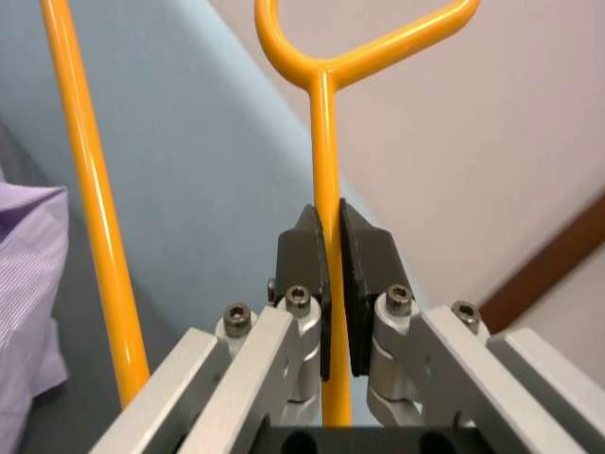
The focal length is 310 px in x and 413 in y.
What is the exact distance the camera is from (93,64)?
1.813ft

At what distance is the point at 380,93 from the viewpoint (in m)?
0.59

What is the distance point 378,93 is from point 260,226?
0.982 ft

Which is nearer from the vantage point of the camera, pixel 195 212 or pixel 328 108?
pixel 328 108

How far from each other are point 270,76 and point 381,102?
0.22 metres

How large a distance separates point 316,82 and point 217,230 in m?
0.46

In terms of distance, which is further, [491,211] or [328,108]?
[491,211]

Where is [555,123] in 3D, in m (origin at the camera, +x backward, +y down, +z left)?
(-0.532, -0.139, -0.449)

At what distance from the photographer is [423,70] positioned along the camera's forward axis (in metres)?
0.57

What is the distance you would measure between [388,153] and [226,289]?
375 mm

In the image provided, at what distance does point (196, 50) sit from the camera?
1.755 ft

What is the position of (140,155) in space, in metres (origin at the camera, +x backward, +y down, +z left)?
(-0.569, -0.103, 0.297)

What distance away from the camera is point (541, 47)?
51.4 centimetres

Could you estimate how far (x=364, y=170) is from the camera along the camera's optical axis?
2.040 ft

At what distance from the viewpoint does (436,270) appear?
2.054ft

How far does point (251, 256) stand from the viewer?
56.8 centimetres

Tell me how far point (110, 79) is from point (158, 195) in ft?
0.58

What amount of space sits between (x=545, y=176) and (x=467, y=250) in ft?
0.54

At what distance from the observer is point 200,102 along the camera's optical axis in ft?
1.77

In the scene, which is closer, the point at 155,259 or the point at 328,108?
the point at 328,108

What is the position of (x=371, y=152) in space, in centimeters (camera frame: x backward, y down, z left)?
(-61.4, -11.5, -14.5)
